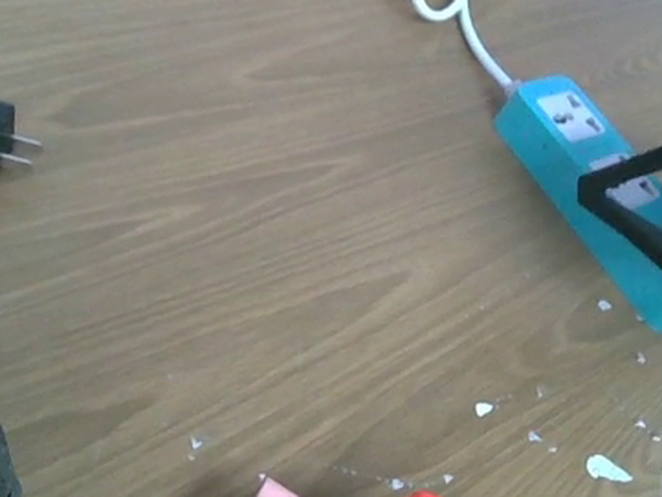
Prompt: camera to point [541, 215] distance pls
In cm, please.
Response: Roughly 40.8cm from the viewpoint.

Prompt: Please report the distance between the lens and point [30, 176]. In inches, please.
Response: Point [30, 176] sits about 12.7in away.

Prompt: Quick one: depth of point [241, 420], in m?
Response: Approximately 0.290m.

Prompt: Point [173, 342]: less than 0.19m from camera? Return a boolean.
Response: false

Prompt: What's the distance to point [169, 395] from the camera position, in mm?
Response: I'd say 287mm.

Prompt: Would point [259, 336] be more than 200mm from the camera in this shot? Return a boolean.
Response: true

